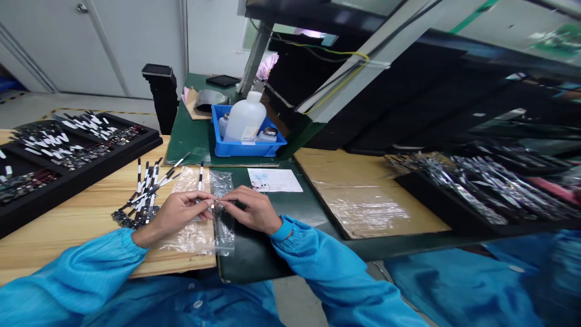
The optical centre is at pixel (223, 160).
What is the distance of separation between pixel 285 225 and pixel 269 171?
8.45 inches

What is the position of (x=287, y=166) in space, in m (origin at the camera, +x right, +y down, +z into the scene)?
(0.217, 0.028, 0.486)

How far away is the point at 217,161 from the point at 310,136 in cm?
27.6

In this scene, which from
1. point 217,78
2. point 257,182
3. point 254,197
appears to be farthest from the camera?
point 217,78

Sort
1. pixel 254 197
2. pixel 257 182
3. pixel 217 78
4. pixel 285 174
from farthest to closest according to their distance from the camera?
1. pixel 217 78
2. pixel 285 174
3. pixel 257 182
4. pixel 254 197

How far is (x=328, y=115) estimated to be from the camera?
32.9 cm

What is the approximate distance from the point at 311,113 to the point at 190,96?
566 mm

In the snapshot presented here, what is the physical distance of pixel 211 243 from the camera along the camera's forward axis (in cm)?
28.4

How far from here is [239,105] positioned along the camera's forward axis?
0.360 metres

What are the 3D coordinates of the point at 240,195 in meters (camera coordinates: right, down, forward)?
(0.032, 0.087, 0.269)

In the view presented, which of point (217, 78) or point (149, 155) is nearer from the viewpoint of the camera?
point (149, 155)

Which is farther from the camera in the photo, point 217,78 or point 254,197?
point 217,78

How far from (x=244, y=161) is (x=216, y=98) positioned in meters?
0.519

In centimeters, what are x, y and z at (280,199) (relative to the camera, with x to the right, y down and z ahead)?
(15.5, 14.1, 38.8)

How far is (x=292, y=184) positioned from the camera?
431 millimetres

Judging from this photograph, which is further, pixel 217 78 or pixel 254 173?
pixel 217 78

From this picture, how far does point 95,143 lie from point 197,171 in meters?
0.274

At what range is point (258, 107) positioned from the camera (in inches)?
13.75

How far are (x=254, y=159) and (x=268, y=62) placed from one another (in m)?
1.340

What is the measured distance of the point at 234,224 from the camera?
1.014ft

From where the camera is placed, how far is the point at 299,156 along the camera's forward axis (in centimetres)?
51.2

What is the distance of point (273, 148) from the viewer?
1.454ft

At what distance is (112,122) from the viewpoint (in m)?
0.451
